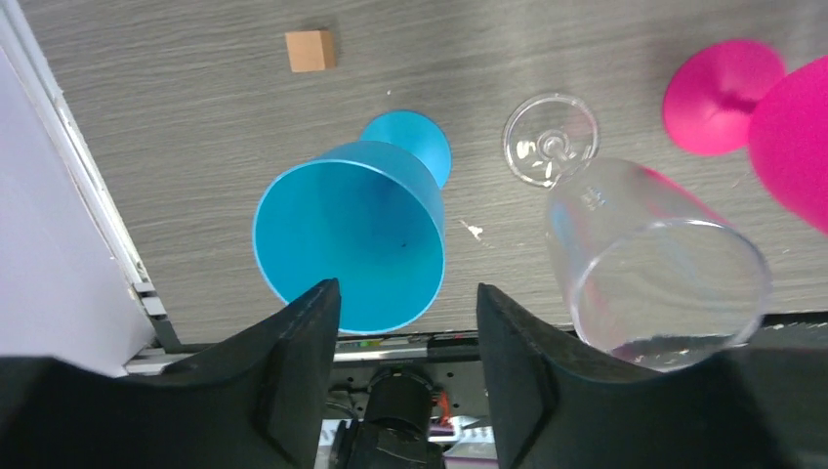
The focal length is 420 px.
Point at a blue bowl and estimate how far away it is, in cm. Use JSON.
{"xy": [347, 234], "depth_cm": 24.4}
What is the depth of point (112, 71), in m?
0.328
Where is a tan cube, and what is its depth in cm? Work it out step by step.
Position in the image: (310, 50)
Edge pixels: (288, 52), (335, 48)
Apparent span = √((335 - 288)² + (52 - 48)²) = 47 px
Physical span ≈ 3.3 cm
Depth = focal length × physical span / apparent span = 420 × 3.3 / 47 = 29.5 cm
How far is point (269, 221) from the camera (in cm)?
18.9
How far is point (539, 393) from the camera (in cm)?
7.5
